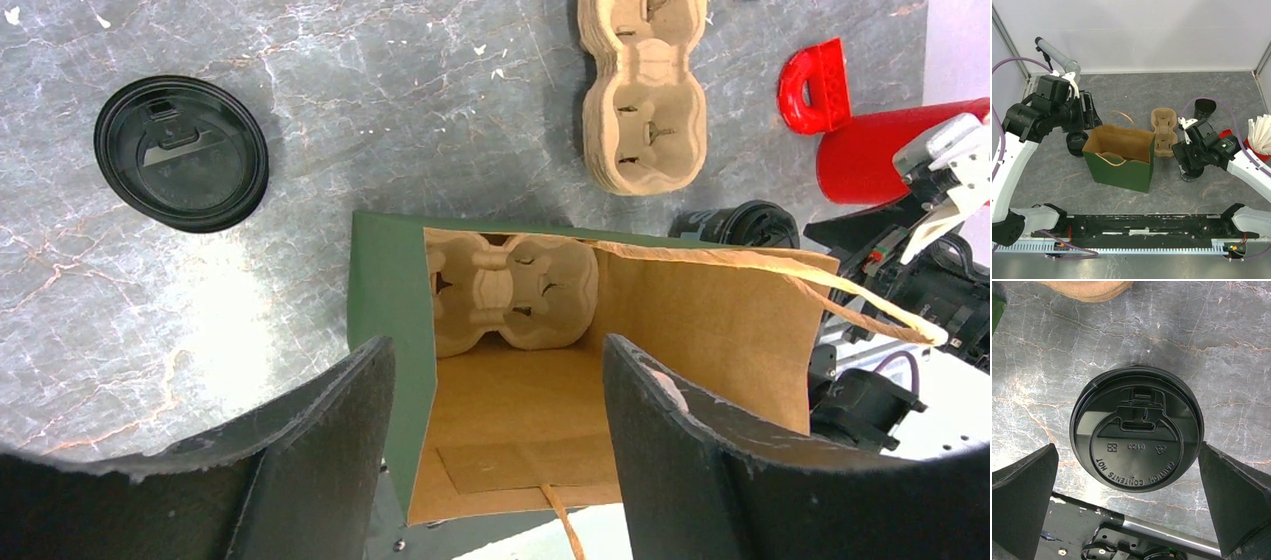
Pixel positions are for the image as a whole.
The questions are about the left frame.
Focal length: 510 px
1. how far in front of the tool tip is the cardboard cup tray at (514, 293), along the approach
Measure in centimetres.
Around 19.7 cm to go.
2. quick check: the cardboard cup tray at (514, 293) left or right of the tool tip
The answer is right.
